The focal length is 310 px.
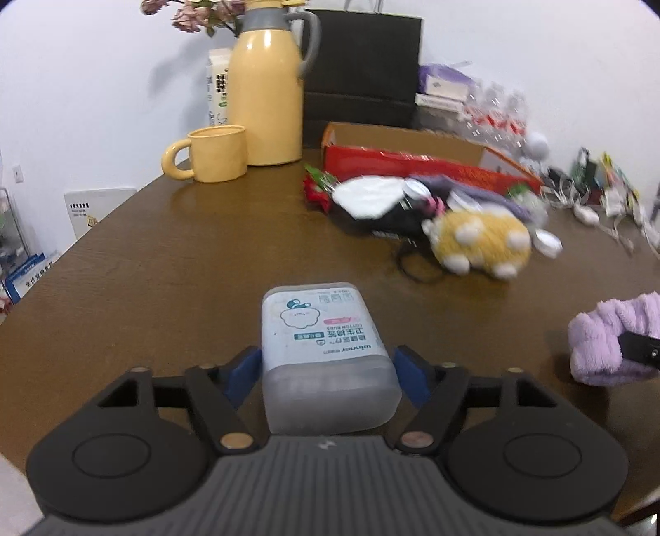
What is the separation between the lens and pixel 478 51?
530mm

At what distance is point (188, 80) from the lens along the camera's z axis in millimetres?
635

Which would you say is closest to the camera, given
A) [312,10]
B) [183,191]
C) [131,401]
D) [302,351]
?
[131,401]

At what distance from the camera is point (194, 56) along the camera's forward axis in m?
0.594

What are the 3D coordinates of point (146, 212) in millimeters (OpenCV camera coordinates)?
(-244, -85, 357)

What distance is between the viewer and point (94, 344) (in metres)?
0.182

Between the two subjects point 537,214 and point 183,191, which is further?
point 183,191

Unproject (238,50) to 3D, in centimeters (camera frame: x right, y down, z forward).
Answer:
(-14.8, -37.1, 39.3)

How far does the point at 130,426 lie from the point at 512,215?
0.330 metres

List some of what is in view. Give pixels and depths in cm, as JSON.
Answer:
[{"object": "brown table", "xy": [165, 268], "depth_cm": 26.0}, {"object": "yellow plush toy", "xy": [483, 243], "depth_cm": 24.7}, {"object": "black paper bag", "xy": [363, 62], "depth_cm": 51.5}, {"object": "white cotton-bud box", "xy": [322, 330], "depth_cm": 13.8}, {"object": "yellow mug", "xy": [219, 155], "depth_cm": 41.3}, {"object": "white mask", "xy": [367, 198], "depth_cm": 30.3}]

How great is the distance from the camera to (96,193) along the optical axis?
84.7cm

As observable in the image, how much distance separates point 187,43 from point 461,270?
0.835m

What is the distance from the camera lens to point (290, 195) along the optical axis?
398 millimetres

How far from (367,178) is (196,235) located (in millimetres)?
201

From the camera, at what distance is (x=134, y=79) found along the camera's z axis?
624mm

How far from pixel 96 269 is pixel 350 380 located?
0.943 feet

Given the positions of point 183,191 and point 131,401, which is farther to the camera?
point 183,191

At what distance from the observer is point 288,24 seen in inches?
15.31
